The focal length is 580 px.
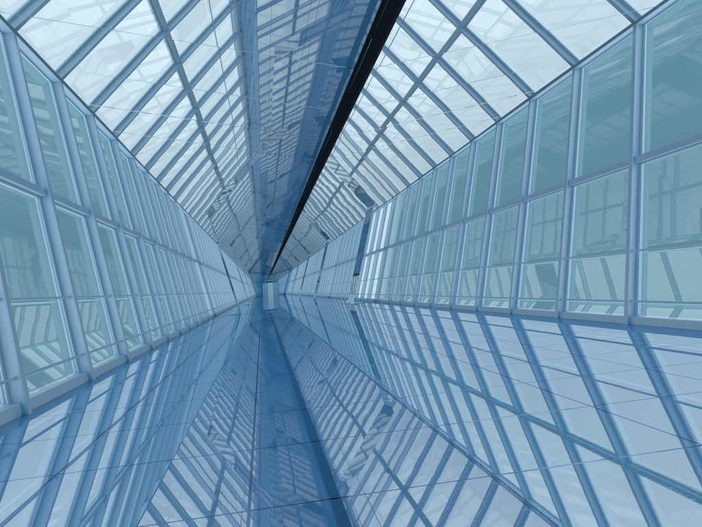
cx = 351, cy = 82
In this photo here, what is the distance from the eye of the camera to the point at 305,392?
15.7ft

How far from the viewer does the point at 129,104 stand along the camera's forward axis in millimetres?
10801

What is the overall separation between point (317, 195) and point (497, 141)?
6.74 meters

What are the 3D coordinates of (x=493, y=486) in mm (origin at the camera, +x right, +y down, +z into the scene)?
(573, 1625, 2338)

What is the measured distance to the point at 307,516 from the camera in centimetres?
219

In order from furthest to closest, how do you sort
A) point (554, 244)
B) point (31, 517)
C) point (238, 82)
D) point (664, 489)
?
point (554, 244)
point (238, 82)
point (31, 517)
point (664, 489)

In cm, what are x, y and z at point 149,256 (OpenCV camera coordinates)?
(-775, 672, 2237)

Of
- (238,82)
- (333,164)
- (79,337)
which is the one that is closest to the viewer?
(79,337)

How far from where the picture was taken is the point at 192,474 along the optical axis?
283 centimetres

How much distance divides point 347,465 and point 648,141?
4491cm

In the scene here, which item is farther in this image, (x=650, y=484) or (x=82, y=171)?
(x=82, y=171)

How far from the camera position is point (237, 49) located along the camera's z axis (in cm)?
769

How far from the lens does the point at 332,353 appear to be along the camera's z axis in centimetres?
737

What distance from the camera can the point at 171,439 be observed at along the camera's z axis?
3578 mm

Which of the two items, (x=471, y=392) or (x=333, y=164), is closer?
(x=471, y=392)

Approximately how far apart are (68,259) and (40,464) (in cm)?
2102

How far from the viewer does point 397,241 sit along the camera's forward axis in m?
38.8

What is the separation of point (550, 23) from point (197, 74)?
5.22 m

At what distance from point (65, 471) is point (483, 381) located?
3018mm

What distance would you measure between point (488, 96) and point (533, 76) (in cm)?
102

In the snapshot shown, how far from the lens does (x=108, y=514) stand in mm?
2383

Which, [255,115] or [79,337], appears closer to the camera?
[79,337]

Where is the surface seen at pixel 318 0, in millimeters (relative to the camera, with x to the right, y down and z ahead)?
(-346, -872, 6171)
